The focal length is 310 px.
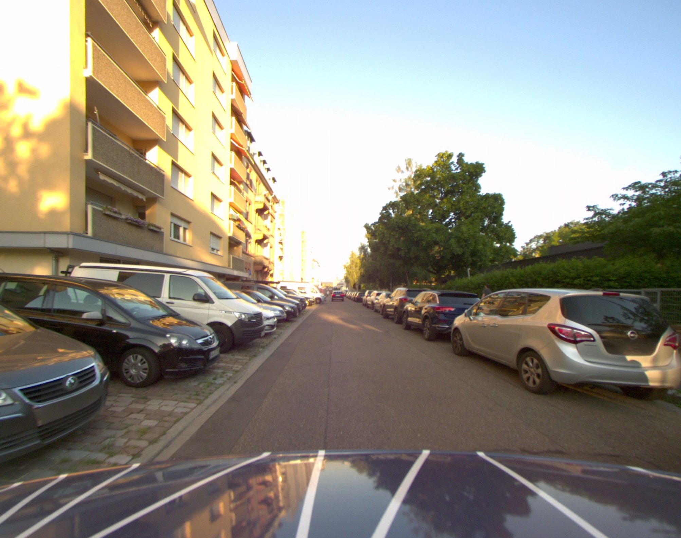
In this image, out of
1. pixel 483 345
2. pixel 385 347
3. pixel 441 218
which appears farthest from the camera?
pixel 441 218

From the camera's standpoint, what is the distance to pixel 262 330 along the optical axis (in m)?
7.85

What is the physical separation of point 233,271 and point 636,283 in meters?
22.0

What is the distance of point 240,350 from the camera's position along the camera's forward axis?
830 cm

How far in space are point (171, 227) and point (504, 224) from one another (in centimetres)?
2588

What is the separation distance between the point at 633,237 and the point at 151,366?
602 inches

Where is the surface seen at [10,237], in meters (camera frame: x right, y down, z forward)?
(-9.89, -0.93, 8.71)

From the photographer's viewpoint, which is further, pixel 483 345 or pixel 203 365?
pixel 483 345

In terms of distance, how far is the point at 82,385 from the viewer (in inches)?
114

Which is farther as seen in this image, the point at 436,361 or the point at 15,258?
the point at 15,258

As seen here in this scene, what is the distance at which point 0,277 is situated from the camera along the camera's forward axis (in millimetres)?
9385

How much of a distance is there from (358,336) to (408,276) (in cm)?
3112

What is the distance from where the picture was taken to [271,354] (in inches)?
320

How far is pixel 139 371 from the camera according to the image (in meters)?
4.28

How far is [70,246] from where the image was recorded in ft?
29.0

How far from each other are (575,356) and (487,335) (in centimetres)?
177

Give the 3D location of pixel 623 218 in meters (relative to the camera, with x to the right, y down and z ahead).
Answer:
(11.84, -2.06, 14.06)

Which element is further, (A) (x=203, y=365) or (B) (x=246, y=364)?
(B) (x=246, y=364)

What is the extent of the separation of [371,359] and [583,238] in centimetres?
1145

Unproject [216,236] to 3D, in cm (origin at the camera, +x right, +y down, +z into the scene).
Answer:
(-917, -236, 2238)

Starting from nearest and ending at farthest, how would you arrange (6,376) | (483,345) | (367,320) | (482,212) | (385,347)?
(6,376)
(483,345)
(385,347)
(367,320)
(482,212)

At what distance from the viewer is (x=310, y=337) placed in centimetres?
1077

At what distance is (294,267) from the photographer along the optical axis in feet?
174
